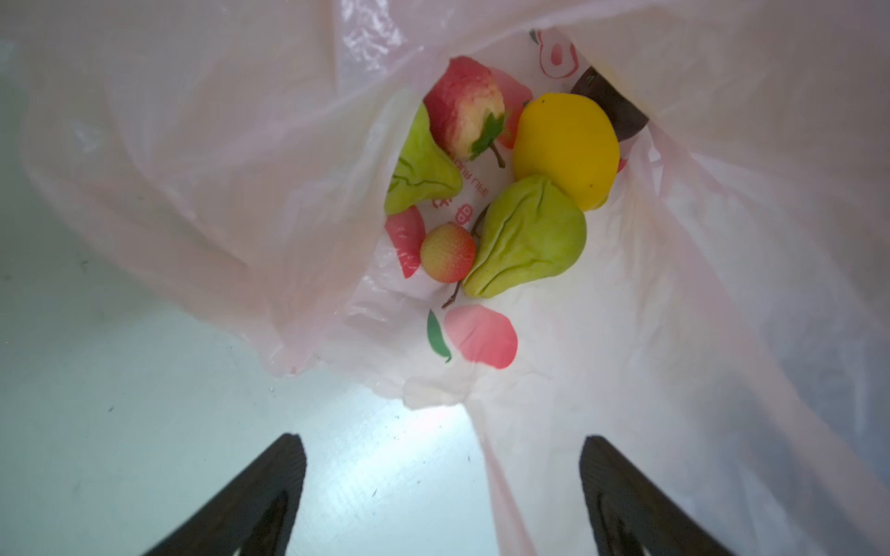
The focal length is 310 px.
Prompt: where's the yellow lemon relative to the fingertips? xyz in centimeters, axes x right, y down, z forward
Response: (8.5, -13.3, 11.8)

